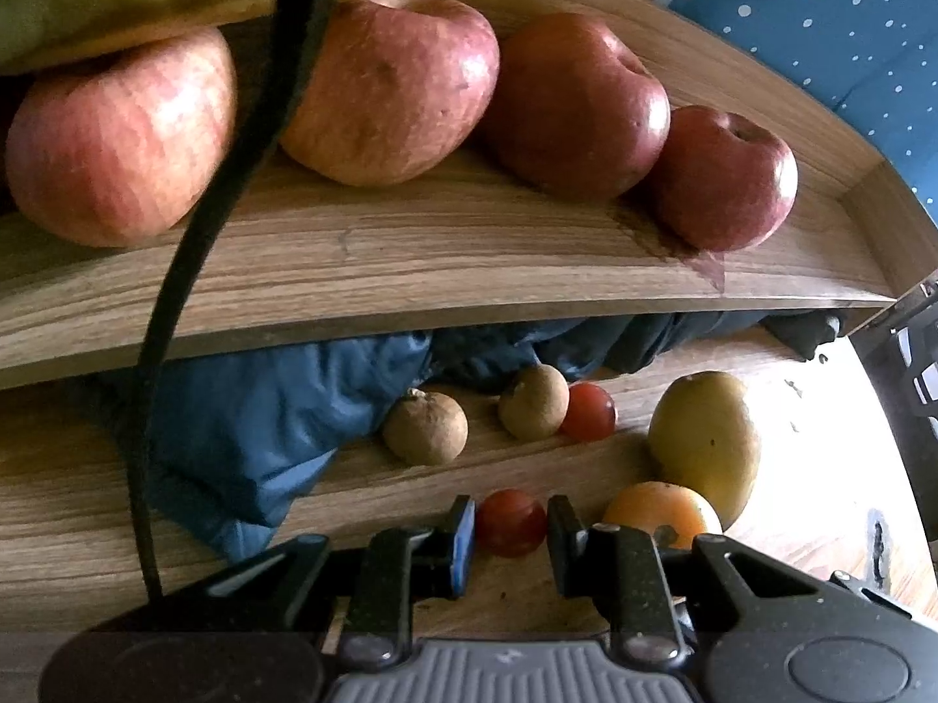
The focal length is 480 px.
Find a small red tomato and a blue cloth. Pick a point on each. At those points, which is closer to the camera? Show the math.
Small red tomato: at (510, 521), depth ≈ 14.6 cm
Blue cloth: at (259, 435), depth ≈ 12.2 cm
Comparison: 12.2 < 14.6
Closer to the camera: blue cloth
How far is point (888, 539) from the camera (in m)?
0.28
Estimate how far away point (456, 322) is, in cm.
14.1
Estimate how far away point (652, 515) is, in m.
0.17
